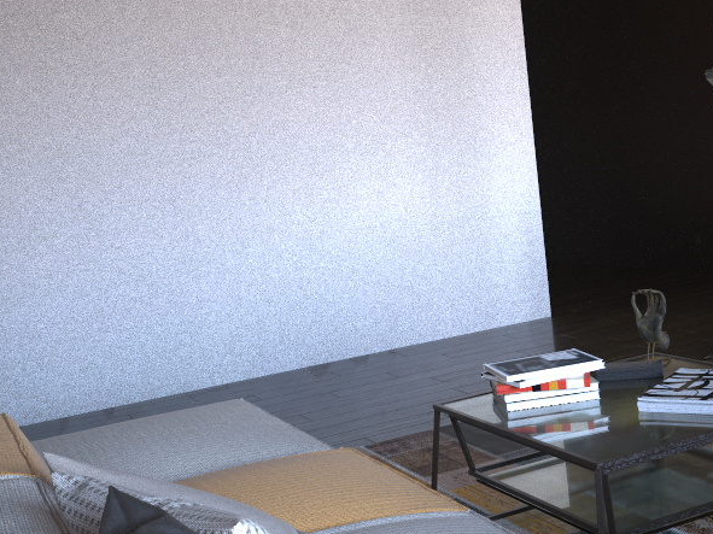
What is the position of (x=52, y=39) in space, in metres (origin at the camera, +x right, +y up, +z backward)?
(-1.43, 1.07, -5.23)

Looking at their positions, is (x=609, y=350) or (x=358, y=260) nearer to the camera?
(x=609, y=350)

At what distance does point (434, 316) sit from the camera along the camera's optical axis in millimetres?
6086

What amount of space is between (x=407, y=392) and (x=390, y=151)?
1.60 metres

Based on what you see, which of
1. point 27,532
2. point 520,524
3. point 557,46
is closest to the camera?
point 27,532

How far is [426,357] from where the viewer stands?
222 inches

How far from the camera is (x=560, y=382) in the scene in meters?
2.68

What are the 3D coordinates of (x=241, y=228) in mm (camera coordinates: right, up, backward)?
(-592, 197, -5629)

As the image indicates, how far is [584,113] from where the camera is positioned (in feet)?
27.3

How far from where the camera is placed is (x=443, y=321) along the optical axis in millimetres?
6109

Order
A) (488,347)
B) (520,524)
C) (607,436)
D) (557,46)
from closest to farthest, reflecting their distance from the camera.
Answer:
(607,436) → (520,524) → (488,347) → (557,46)

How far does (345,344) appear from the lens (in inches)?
232

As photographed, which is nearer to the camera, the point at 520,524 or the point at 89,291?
the point at 520,524

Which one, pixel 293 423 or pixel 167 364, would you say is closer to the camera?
pixel 293 423

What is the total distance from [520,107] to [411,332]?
4.77 feet

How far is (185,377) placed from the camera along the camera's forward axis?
218 inches

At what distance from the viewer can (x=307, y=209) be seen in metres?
5.76

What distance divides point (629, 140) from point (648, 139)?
23cm

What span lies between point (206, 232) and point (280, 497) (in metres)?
3.44

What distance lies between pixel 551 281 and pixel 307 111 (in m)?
2.87

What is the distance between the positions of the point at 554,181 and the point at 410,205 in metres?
3.18

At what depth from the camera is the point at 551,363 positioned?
277cm

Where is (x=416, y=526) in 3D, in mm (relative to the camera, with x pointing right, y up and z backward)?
(114, -490, -1992)
